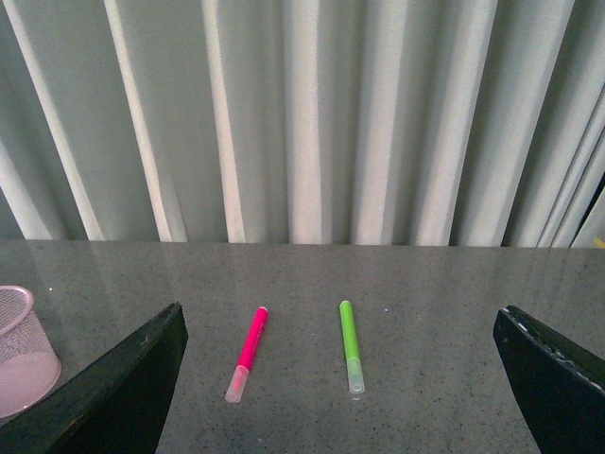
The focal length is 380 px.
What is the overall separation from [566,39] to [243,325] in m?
0.580

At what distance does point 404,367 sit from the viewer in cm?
42.0

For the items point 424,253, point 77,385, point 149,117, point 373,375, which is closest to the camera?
point 77,385

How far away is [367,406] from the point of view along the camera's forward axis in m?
0.379

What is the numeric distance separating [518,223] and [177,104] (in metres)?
0.595

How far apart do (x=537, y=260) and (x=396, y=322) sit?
0.307 metres

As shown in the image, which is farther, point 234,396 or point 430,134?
point 430,134

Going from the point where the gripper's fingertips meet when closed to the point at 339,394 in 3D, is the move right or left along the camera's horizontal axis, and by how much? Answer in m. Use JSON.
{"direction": "right", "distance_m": 0.031}

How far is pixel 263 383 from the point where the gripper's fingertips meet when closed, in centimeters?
33.9

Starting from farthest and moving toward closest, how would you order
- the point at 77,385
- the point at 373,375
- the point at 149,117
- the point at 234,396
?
1. the point at 149,117
2. the point at 373,375
3. the point at 234,396
4. the point at 77,385

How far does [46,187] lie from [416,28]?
65.3cm

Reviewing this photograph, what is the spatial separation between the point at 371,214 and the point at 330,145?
13.7 cm

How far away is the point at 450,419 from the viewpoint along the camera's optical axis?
36.4 cm

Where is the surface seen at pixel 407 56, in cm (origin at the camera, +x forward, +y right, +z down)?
(51.3, 14.4, -24.0)

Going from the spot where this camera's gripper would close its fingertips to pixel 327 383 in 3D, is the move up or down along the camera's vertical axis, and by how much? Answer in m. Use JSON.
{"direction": "down", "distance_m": 0.141}

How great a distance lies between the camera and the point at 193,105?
0.588m

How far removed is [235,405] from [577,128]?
22.81 inches

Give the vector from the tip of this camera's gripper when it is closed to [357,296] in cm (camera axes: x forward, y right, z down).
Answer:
(43.5, 7.0, 7.0)

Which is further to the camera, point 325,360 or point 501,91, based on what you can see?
point 501,91

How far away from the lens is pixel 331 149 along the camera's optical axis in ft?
1.946

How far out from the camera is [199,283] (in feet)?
1.859

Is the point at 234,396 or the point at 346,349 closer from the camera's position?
the point at 234,396

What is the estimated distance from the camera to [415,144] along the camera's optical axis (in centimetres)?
60.6

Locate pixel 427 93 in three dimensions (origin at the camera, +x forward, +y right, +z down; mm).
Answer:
(569, 190, -210)

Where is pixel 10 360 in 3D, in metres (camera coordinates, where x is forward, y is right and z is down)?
(0.345, -0.270, 0.119)

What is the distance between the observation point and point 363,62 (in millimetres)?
544

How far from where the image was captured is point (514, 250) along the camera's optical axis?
64.7 cm
